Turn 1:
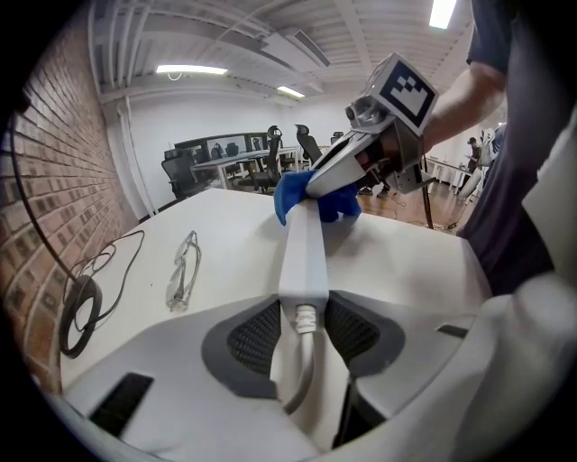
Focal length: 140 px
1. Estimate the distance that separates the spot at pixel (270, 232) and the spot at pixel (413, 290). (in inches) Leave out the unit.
8.6
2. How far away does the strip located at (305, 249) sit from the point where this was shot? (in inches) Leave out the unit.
4.3
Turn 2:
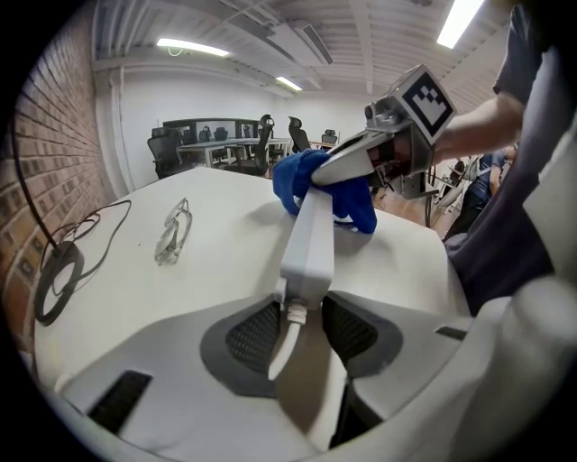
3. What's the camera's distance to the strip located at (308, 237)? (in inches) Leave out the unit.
4.0
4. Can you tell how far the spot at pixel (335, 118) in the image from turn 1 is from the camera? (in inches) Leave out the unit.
141.9
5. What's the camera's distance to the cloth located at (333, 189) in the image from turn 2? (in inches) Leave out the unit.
6.7
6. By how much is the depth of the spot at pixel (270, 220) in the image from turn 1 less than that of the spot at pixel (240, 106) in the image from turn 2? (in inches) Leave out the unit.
108.6
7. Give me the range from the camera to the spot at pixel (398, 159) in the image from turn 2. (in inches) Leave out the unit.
5.0
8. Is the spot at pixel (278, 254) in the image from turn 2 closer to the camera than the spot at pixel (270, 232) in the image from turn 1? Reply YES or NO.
YES
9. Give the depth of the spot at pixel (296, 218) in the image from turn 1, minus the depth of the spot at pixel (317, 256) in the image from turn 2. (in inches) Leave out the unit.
1.7
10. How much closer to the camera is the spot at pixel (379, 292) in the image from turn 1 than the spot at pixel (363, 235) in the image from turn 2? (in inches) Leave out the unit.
2.9
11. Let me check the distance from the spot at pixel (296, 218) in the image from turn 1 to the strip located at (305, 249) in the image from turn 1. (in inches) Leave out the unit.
1.5
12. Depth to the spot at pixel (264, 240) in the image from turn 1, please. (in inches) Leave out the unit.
8.2
